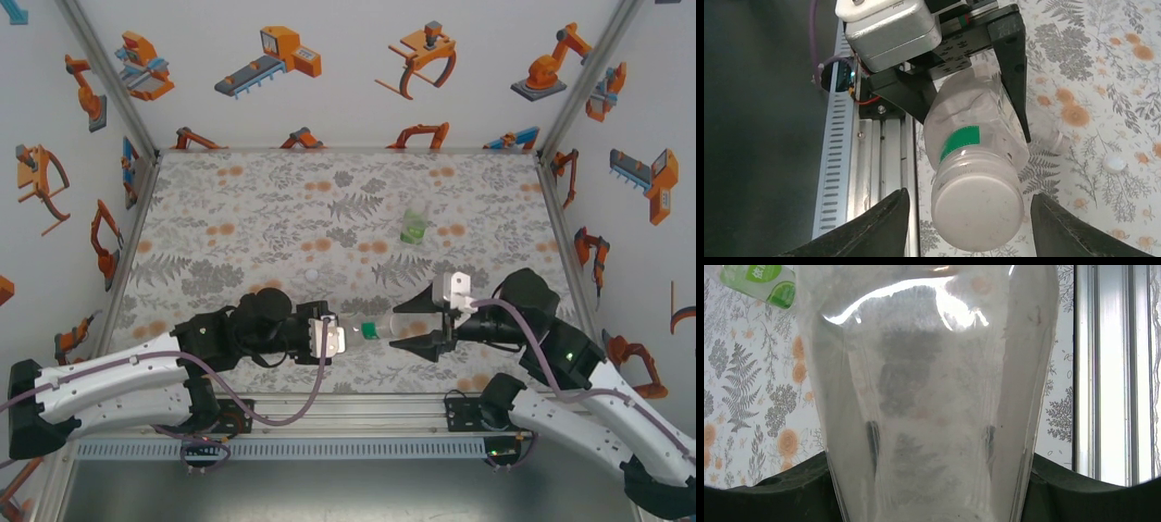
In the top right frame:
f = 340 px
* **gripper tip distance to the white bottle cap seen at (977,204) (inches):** 0.3
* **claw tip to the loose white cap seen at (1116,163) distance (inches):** 15.8
